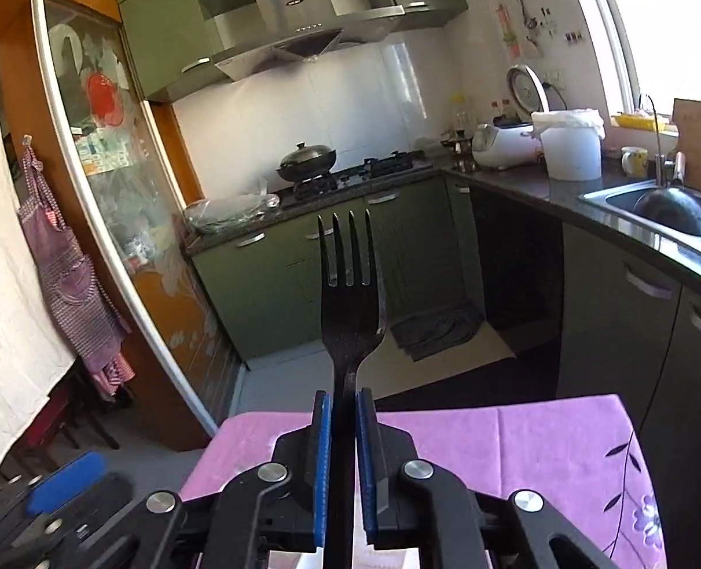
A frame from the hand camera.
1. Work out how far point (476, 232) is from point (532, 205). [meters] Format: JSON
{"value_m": 0.55}
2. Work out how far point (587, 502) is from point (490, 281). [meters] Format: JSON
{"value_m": 1.29}
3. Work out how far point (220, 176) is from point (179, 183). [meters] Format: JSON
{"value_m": 0.30}
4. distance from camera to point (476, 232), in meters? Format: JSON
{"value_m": 1.45}
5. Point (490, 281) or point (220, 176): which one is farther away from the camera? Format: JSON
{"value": "point (220, 176)"}
